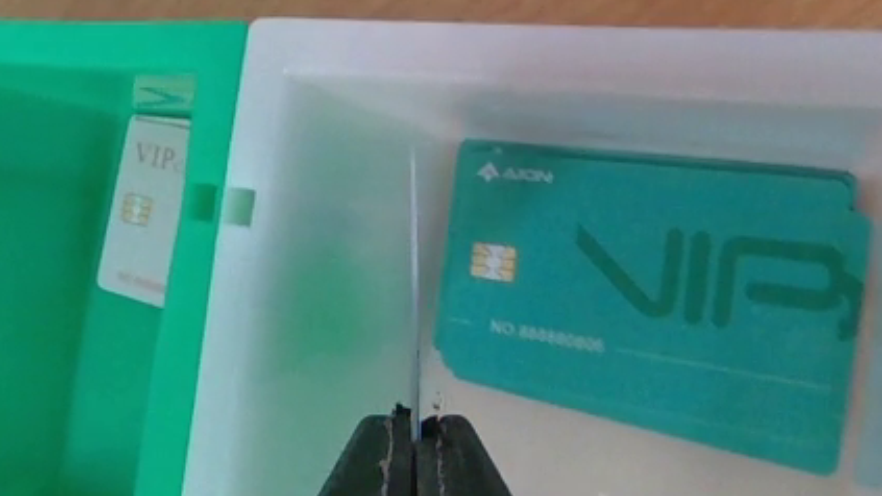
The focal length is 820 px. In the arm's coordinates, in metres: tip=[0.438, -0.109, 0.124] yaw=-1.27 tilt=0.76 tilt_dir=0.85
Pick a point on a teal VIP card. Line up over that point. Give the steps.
Teal VIP card: pixel (668, 294)
Going straight down, the gripper lands at: (612, 392)
Offset right in the image ≈ 0.014 m
Offset up in the image ≈ 0.022 m
Image right, in the arm's axes = (cos(yaw), sin(yaw)) = (cos(-1.27), sin(-1.27)) = (0.296, -0.955)
Image up, in the arm's axes = (-sin(yaw), cos(yaw)) = (0.955, 0.296)
Move = offset right * image right + offset up * image up = 0.014 * (0.296, -0.955) + 0.022 * (0.955, 0.296) = (0.025, -0.007) m
Goal = tip + move = (0.438, -0.109) + (0.025, -0.007) = (0.463, -0.116) m
Distance to move = sqrt(0.025^2 + (-0.007)^2) = 0.026 m
Already lined up (within 0.02 m)? 0.026 >= 0.02, so no
